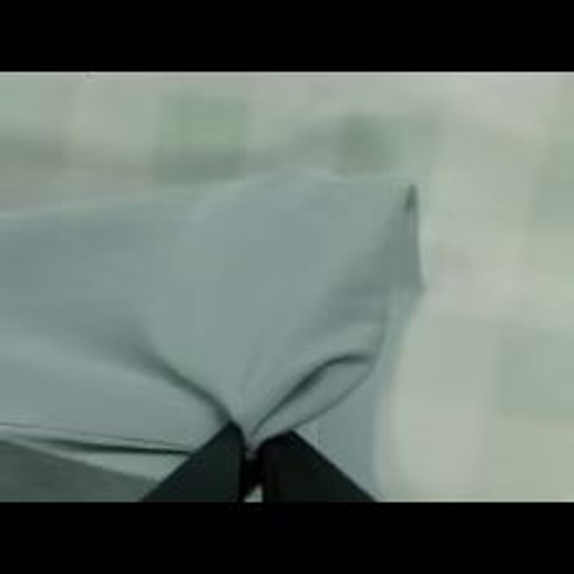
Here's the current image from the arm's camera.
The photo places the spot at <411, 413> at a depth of two hundred fifty-four millimetres.
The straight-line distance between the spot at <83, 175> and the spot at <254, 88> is eighty-four millimetres.
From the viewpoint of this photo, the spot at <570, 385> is two hundred forty-five millimetres away.
